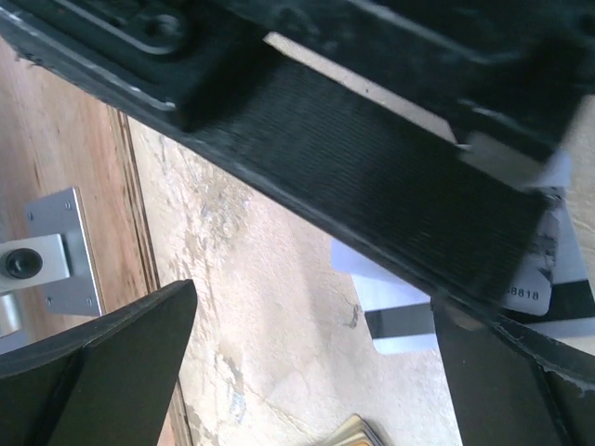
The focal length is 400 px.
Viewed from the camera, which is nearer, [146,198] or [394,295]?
[394,295]

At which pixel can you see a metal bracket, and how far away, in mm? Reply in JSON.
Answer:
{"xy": [18, 269], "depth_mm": 292}

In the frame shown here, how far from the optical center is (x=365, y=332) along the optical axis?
187 mm

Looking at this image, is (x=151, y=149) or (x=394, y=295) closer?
(x=394, y=295)

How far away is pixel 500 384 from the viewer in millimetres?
86

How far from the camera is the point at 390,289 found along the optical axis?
0.16 meters

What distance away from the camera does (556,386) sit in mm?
64

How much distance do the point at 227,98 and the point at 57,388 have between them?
0.201ft

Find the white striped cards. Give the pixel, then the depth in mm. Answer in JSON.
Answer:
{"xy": [562, 305], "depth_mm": 121}

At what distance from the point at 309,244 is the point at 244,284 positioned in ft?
0.18

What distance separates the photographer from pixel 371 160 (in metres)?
0.06

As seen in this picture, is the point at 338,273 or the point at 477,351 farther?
the point at 338,273

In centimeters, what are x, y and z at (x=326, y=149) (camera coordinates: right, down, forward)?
(0.5, -1.2, 6.3)

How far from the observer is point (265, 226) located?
0.22 metres

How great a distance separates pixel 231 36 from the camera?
0.06 meters

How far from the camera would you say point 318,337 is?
206 mm

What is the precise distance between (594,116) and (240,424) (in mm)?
251

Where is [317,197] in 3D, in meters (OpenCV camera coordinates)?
(0.003, -0.004, 0.061)

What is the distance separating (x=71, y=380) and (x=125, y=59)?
6.1cm
